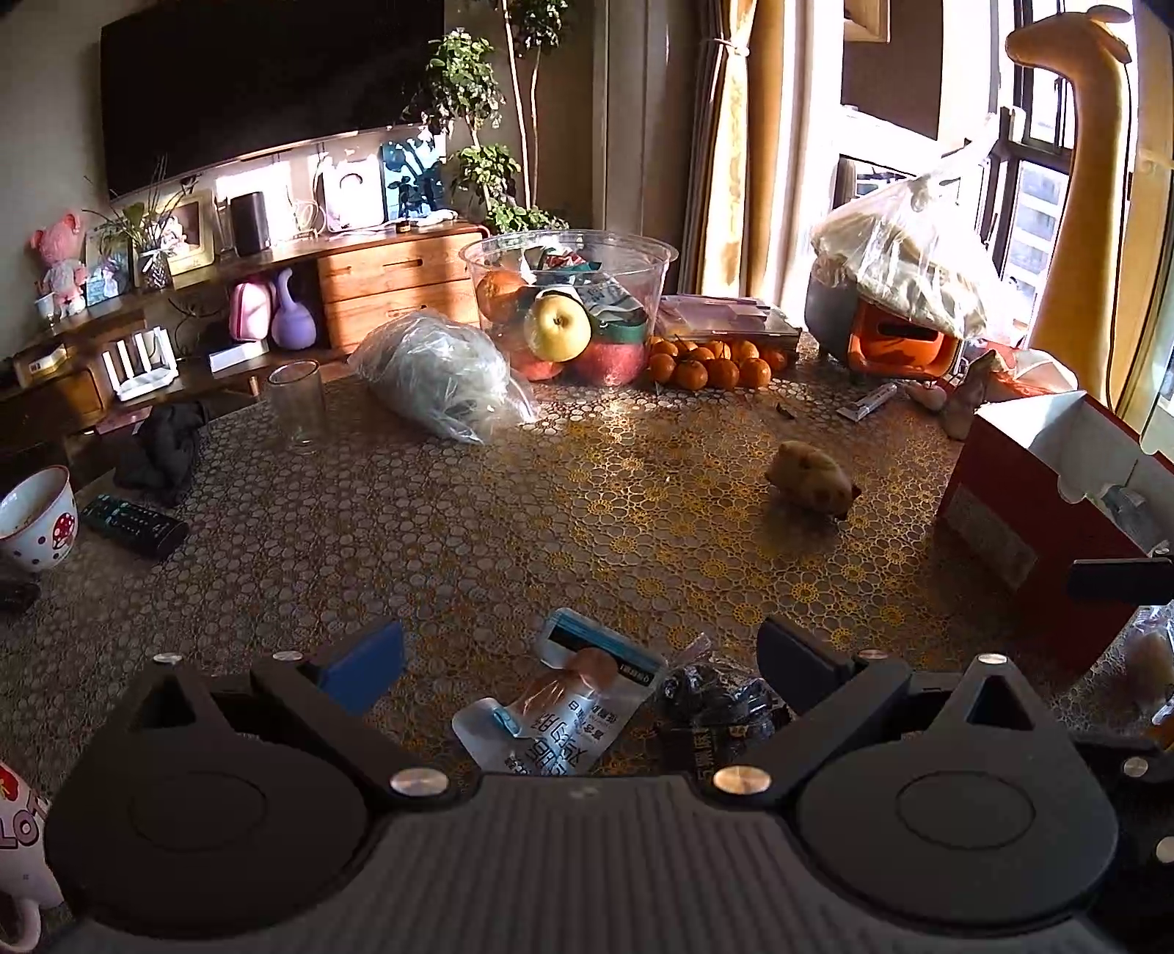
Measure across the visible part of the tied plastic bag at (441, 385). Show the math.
True size ~ 10.8 cm
Opposite edges: (407, 418), (490, 340)
Size in the image = sqrt((490 - 407)**2 + (418 - 340)**2) = 114 px
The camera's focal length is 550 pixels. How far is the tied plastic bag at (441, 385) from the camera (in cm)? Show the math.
Depth = focal length * true size / size in the image = 550 * 10.8 / 114 = 52.1 cm
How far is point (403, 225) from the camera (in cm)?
148.2
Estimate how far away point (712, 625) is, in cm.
33.5
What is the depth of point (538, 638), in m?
0.299
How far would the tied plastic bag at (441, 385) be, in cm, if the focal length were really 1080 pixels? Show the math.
Depth = focal length * true size / size in the image = 1080 * 10.8 / 114 = 102.3 cm
